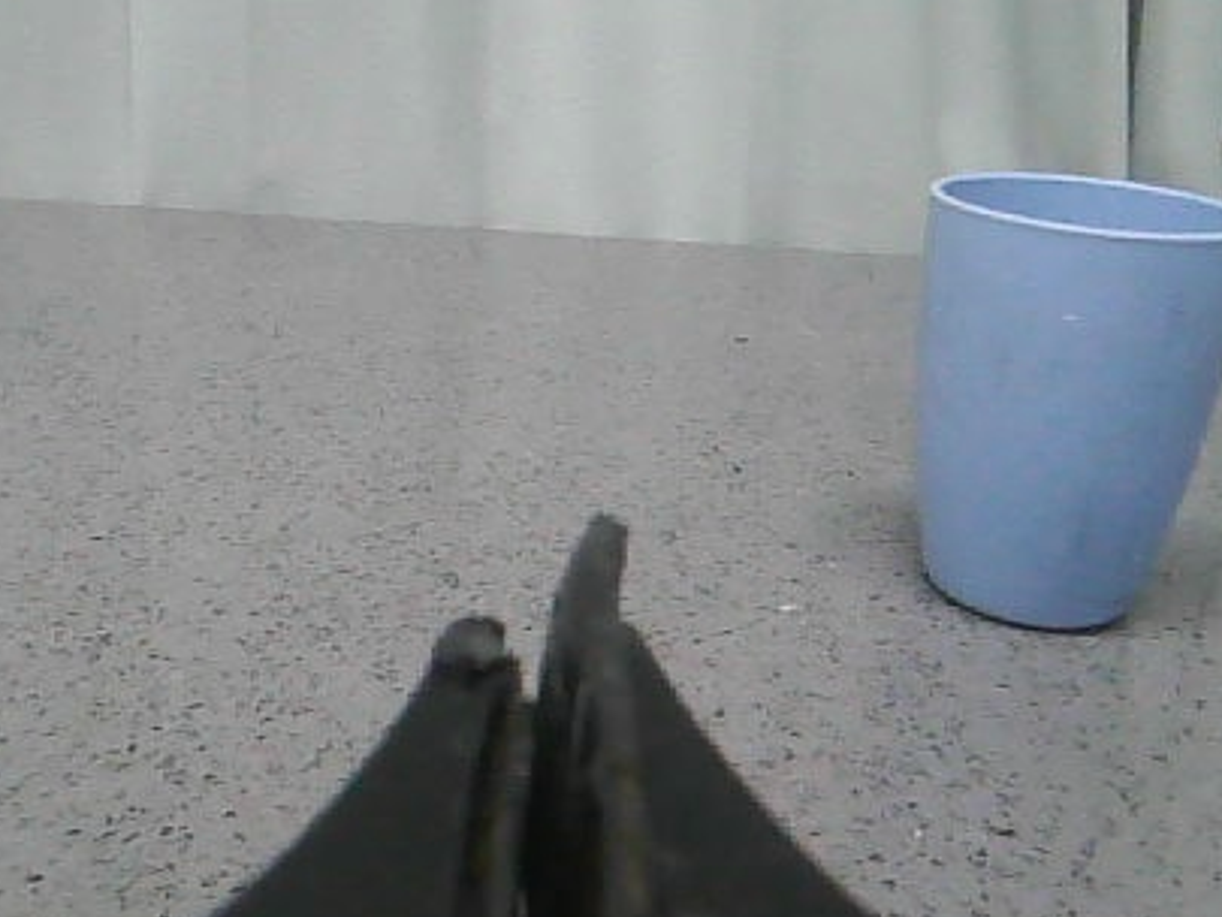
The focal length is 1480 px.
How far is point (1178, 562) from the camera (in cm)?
42.7
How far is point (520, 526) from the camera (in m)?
0.422
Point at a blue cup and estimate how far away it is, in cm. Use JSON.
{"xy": [1075, 399], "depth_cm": 34.8}
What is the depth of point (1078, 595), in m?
0.372
